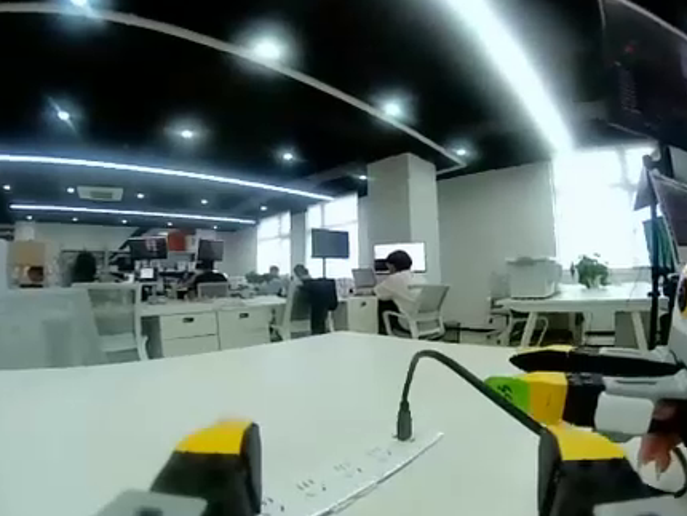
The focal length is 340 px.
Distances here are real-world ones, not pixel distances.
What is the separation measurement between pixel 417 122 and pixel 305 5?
7.113ft

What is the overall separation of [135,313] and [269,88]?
103.61 inches

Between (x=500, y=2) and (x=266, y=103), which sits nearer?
(x=500, y=2)

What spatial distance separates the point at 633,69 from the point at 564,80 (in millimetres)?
2872

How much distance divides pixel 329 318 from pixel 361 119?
8.256 feet

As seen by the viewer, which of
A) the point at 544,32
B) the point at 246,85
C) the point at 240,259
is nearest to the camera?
the point at 544,32

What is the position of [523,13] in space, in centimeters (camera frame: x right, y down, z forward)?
(126.0, -188.1, 177.7)

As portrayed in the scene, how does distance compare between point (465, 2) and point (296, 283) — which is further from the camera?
point (296, 283)

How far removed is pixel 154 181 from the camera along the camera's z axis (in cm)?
500.5

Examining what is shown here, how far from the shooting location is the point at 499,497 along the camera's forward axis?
18.3cm

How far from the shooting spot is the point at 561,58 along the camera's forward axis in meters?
2.150

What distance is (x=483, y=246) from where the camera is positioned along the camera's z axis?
15.929 ft

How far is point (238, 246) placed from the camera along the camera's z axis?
6.715 metres

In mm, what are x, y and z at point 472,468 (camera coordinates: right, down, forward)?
(104, 181, 232)

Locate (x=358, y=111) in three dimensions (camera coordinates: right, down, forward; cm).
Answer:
(13.6, -170.8, 367.1)

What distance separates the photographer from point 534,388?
144 mm

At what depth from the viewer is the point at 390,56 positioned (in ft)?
8.632

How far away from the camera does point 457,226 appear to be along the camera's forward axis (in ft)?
17.137

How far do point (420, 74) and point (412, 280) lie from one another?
6.715 ft

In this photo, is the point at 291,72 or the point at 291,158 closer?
the point at 291,72

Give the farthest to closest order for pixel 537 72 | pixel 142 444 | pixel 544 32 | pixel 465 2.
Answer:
pixel 537 72 > pixel 544 32 > pixel 465 2 > pixel 142 444

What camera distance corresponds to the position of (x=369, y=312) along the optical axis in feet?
9.870

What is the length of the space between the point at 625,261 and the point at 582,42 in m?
2.848
